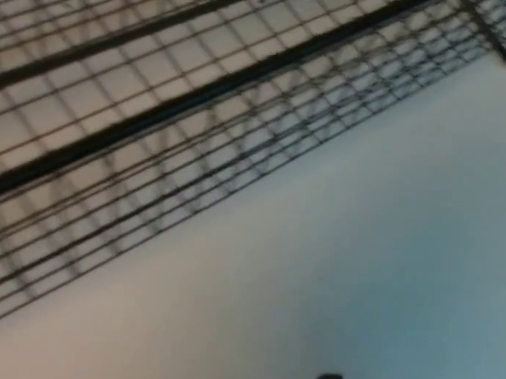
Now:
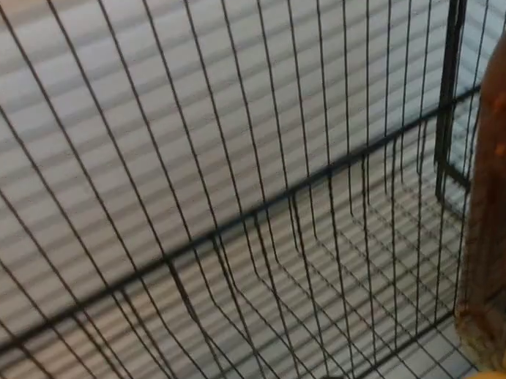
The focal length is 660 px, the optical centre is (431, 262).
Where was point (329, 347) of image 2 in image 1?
out of view
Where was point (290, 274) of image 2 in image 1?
out of view
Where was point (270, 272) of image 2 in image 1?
out of view
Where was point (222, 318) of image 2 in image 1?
out of view
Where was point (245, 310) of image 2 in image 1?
out of view
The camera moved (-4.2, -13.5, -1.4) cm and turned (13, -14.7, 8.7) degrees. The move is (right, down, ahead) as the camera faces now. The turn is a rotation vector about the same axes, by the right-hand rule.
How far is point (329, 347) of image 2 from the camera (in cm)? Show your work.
Same point in image 1: out of view, so can't triangulate
Estimated depth ≈ 38.0 cm
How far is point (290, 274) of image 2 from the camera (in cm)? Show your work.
Same point in image 1: out of view, so can't triangulate
Estimated depth ≈ 40.5 cm
